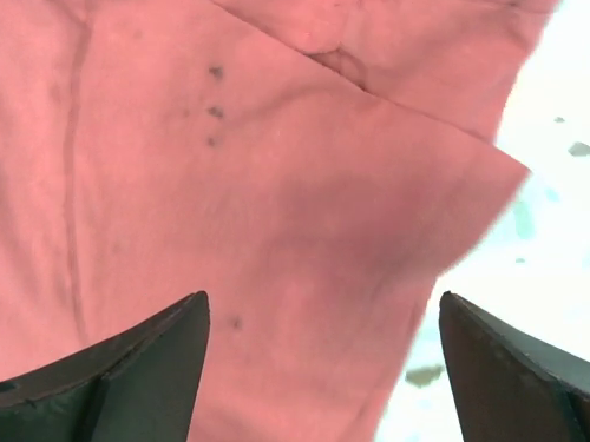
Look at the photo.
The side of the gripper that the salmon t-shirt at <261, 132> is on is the left.
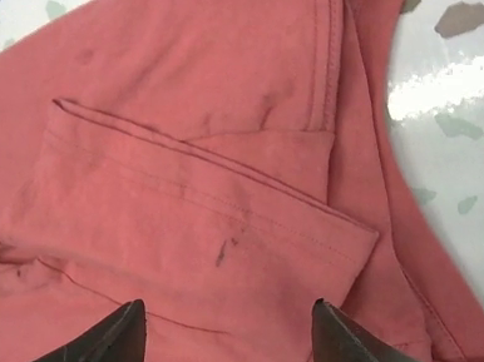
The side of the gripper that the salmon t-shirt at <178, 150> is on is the left.
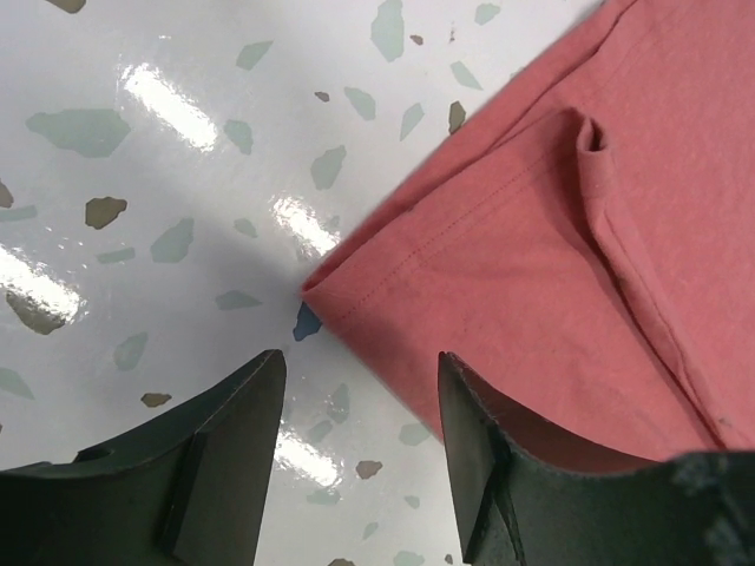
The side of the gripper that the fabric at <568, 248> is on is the right.
